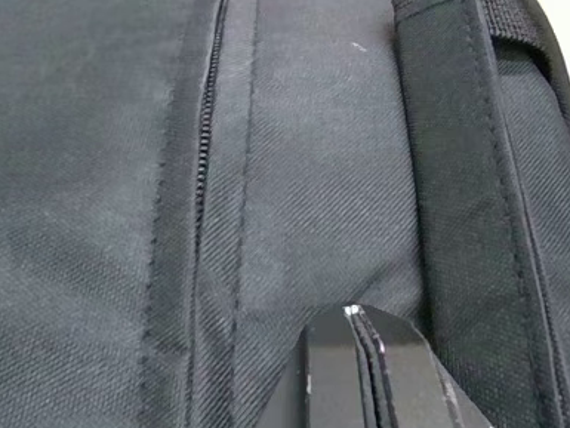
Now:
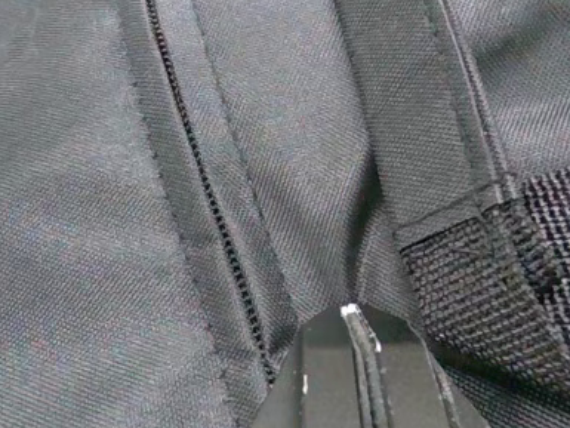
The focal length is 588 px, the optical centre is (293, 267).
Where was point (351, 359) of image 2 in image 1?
moved
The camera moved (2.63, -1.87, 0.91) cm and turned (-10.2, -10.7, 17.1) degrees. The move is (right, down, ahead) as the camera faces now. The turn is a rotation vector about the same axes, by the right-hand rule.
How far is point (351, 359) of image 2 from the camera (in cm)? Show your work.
In image 1: it moved, so can't triangulate
Depth ≈ 7.5 cm
